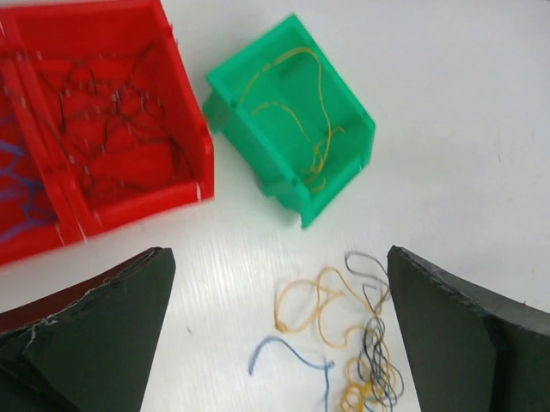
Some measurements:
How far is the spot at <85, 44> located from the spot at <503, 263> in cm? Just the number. 61.0
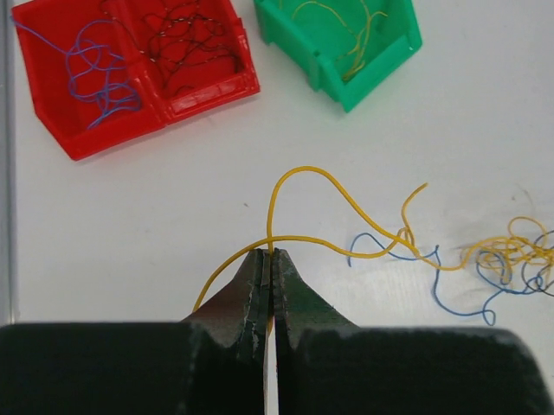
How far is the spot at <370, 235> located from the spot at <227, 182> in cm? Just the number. 17.7
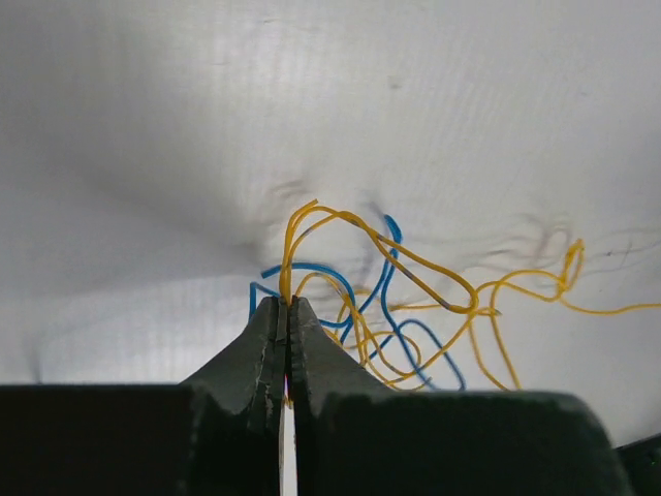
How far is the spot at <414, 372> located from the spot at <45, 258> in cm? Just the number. 18.7
